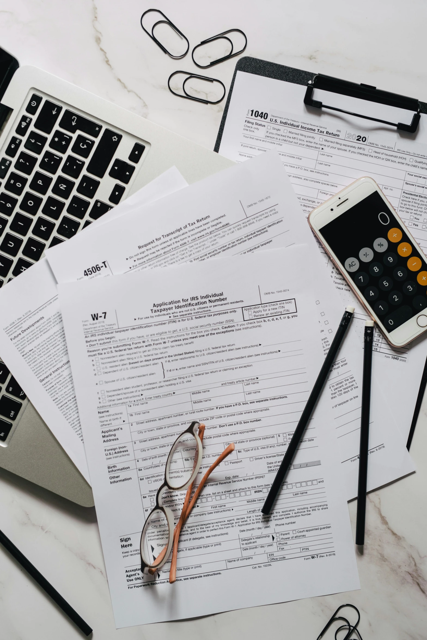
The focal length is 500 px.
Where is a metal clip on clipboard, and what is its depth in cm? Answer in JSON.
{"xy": [363, 95], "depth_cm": 43.3}
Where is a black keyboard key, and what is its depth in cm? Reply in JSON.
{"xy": [104, 153], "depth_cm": 40.9}
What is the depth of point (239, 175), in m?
0.421
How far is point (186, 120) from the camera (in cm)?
44.5
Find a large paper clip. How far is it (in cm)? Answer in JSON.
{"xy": [191, 96], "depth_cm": 44.4}
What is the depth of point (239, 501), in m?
0.425
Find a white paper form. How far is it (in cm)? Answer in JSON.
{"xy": [240, 402], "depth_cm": 42.3}
